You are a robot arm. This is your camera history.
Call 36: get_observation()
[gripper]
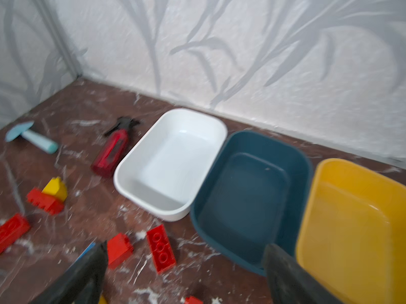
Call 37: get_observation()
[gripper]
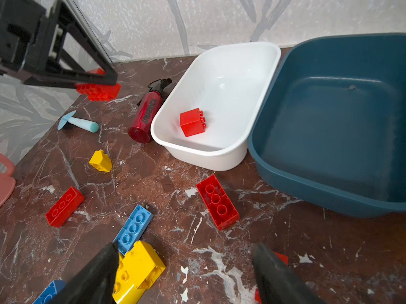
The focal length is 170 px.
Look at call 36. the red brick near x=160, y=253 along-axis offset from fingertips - 4.9 inches
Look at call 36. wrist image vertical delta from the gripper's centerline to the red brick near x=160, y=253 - down 7.1 inches
